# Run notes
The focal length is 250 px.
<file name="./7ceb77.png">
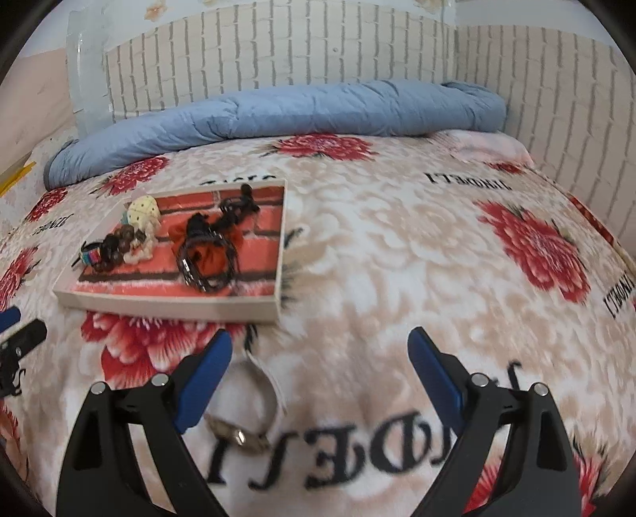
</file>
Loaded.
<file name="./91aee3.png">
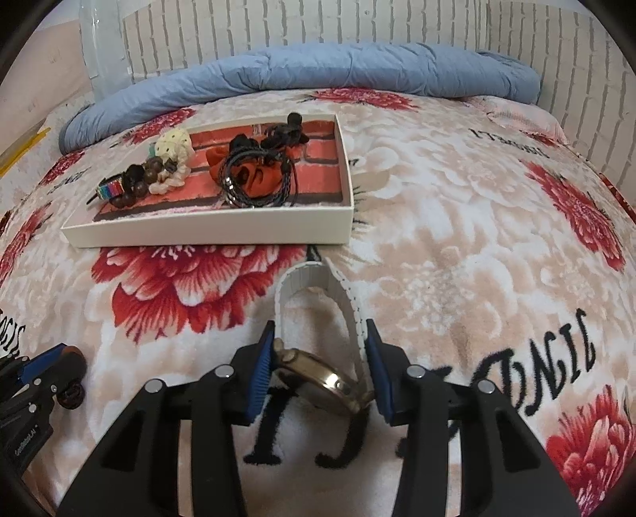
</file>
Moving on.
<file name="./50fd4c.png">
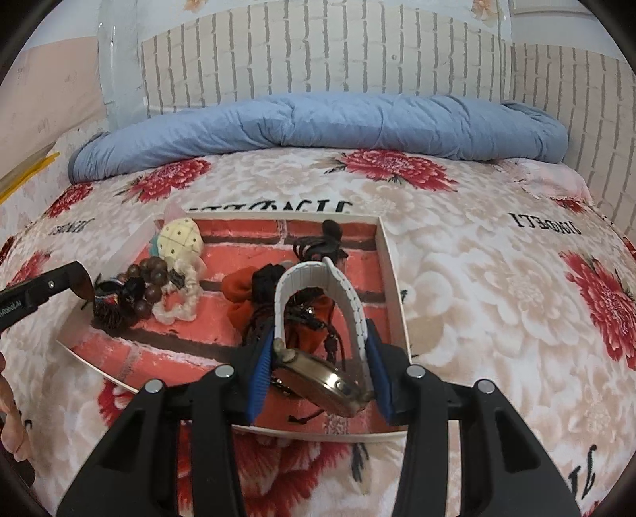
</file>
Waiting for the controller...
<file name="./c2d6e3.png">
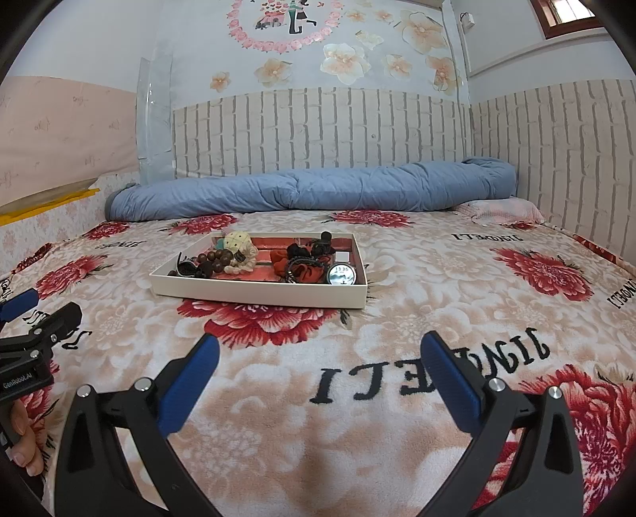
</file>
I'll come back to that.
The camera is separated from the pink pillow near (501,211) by 30.0 inches.
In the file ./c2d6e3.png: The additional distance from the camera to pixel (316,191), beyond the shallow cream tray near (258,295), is 23.2 inches.
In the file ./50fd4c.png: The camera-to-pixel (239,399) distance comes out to 2.6 inches.
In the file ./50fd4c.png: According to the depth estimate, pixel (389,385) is 2.8 inches from the camera.
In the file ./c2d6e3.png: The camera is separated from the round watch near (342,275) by 13.6 inches.
